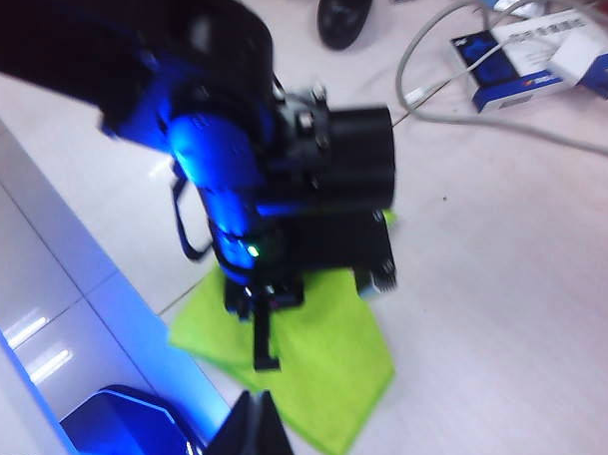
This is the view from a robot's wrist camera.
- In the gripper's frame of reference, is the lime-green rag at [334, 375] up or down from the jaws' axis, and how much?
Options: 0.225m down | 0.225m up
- 0.225m down
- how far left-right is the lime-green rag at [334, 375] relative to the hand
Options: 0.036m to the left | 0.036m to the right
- 0.036m to the right
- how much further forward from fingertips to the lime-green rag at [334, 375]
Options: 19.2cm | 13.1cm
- 19.2cm
